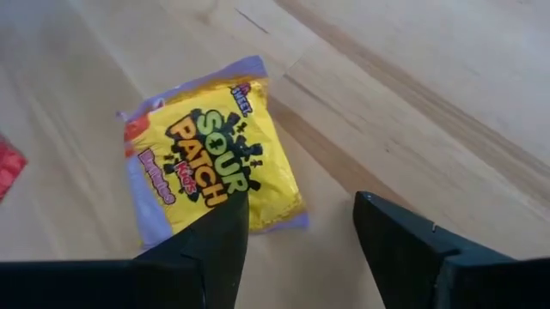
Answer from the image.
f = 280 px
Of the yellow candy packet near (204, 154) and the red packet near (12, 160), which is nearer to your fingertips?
The yellow candy packet is closer.
